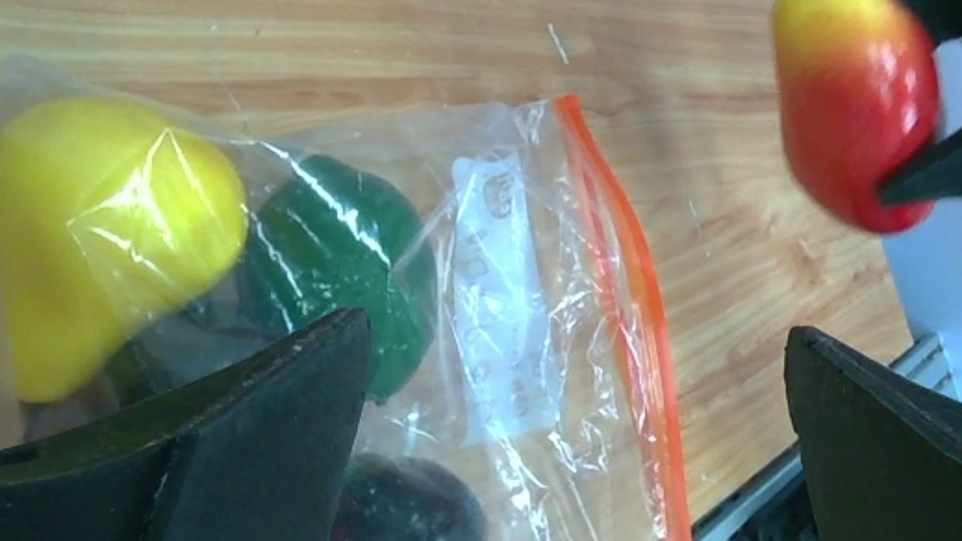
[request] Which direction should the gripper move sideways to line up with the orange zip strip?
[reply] right
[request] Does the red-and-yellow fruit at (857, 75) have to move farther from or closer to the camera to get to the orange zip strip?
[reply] farther
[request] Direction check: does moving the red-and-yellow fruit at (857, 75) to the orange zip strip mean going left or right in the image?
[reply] left
